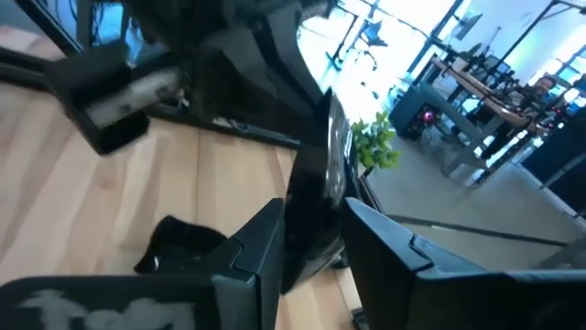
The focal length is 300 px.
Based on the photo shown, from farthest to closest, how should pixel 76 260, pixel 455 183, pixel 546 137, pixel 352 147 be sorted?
pixel 546 137 → pixel 455 183 → pixel 76 260 → pixel 352 147

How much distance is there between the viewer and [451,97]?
131.64 inches

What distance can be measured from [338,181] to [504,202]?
12.852 ft

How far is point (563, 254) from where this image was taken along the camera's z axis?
2.38m

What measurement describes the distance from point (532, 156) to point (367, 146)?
4.33 meters

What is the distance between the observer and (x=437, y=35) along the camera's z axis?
3.88 meters

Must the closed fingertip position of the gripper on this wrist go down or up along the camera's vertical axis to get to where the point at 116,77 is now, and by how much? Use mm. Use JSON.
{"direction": "up", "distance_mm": 54}

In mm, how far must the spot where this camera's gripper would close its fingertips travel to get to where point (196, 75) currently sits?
92

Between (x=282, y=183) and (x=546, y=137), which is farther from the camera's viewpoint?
(x=546, y=137)

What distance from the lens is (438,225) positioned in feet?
7.73

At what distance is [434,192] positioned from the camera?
2774 millimetres

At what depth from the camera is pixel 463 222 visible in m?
2.56

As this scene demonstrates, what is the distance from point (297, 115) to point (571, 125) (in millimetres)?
4717

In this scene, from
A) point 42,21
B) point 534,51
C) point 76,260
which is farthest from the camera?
point 534,51

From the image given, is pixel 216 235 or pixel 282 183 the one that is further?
pixel 282 183

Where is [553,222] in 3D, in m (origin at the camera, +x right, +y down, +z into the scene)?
(3.044, 0.682, 3.432)

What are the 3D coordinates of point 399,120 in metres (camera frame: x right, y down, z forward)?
(1.270, -0.505, 3.503)

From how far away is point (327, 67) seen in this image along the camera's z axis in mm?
3926

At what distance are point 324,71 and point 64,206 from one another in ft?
12.12

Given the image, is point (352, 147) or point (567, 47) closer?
point (352, 147)

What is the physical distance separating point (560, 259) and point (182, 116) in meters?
3.14

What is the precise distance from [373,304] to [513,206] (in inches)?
159.09

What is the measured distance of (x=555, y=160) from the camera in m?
3.62

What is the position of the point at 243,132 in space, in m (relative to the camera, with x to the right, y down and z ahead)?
(-0.100, -0.064, 0.621)

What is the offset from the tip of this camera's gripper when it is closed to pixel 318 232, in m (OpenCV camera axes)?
(0.000, 0.009, 0.010)

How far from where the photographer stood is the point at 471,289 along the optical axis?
0.04 meters

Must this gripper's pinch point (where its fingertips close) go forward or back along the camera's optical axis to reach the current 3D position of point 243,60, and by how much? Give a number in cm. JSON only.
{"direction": "forward", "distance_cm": 3.7}
